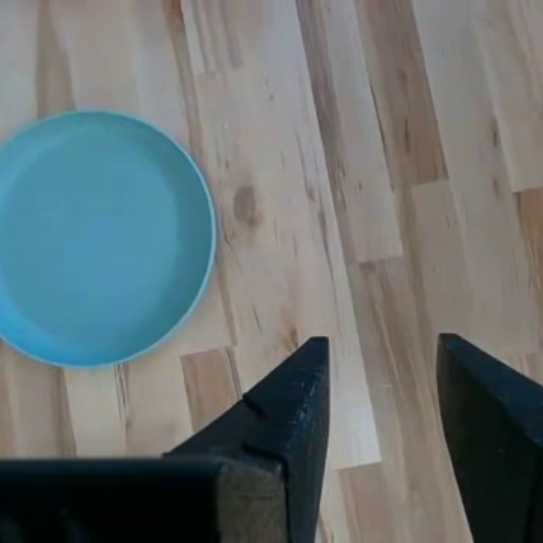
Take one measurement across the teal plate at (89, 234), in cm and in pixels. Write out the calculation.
Physical size ≈ 18.9 cm
Edge pixels: (88, 112), (88, 365)
Apparent size = 365 - 112 = 253 px
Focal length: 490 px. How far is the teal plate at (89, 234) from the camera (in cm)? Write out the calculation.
Depth = focal length * physical size / apparent size = 490 * 18.9 / 253 = 36.6 cm
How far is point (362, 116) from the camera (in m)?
0.371
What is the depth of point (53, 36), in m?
0.381
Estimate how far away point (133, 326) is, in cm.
36.1
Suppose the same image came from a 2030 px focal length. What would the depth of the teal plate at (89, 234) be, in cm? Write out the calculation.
Depth = focal length * physical size / apparent size = 2030 * 18.9 / 253 = 151.6 cm
